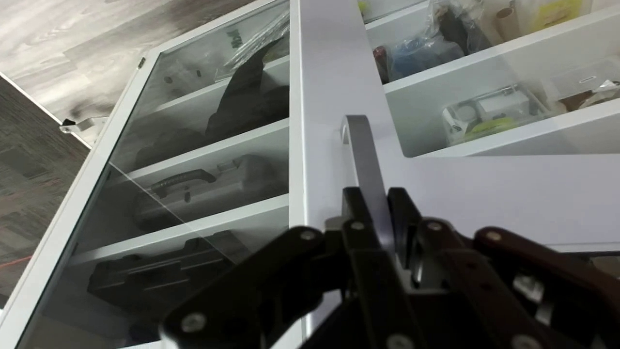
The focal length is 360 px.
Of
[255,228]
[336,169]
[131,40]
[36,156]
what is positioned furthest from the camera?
[36,156]

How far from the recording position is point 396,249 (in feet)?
0.493

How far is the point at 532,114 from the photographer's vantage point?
63.6cm

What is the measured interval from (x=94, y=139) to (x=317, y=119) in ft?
5.719

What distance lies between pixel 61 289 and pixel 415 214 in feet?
2.404

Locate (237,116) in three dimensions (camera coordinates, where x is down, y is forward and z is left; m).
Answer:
(-0.153, 0.908, 0.189)

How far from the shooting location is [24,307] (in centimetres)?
60.7

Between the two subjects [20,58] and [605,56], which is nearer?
[605,56]

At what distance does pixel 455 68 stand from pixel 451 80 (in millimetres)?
24

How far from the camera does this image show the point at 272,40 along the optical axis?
104.5 cm

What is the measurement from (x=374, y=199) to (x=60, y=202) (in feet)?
7.731

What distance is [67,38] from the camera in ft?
4.253

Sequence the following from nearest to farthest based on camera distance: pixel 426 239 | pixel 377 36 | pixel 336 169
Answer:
pixel 426 239
pixel 336 169
pixel 377 36

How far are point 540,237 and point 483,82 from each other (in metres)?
0.562

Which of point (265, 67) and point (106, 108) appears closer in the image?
point (265, 67)

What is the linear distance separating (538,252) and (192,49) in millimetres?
1268

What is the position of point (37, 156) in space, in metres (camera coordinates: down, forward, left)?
(-0.096, 1.747, 1.348)

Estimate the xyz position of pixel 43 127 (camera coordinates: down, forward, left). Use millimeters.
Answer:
(-218, 1614, 1217)

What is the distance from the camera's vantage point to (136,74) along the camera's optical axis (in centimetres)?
112.7

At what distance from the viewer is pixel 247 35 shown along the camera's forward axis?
3.815ft

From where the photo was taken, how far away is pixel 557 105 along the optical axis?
2.103ft

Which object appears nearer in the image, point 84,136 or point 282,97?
point 282,97

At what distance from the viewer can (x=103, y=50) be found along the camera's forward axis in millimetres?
1337
